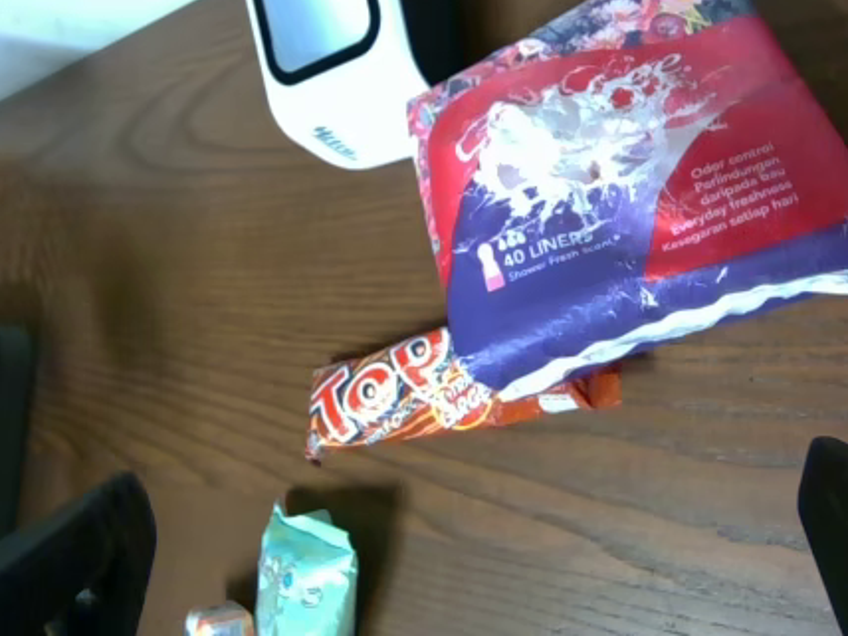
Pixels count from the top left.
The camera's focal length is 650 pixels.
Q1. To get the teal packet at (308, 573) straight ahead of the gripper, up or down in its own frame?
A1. It's down.

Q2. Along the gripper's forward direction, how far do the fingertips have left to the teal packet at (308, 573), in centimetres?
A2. About 13.6 cm along the axis.

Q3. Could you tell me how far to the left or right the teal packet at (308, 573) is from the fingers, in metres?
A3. Should be 0.069 m left.

